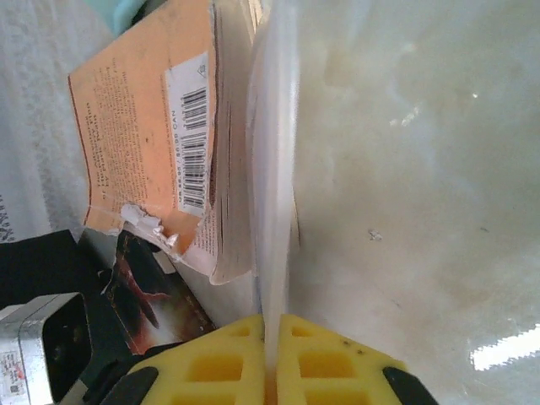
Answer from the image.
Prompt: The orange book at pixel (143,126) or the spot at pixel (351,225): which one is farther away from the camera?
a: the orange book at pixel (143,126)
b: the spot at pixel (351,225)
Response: a

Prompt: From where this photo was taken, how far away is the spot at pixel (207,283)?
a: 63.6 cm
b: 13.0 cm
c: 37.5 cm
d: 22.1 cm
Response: d

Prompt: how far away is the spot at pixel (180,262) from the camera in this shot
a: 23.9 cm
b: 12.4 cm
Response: a

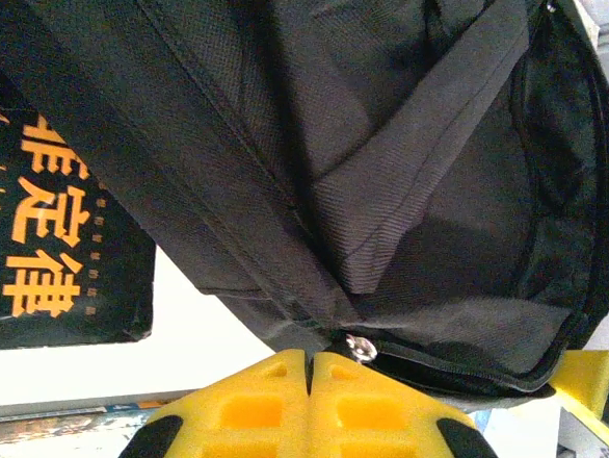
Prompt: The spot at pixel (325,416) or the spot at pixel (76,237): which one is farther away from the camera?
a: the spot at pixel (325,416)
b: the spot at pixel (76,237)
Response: b

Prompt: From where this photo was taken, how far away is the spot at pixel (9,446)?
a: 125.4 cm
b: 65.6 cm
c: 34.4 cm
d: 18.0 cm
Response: d

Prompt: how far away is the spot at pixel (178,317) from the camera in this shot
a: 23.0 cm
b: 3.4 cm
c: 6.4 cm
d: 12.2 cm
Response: a

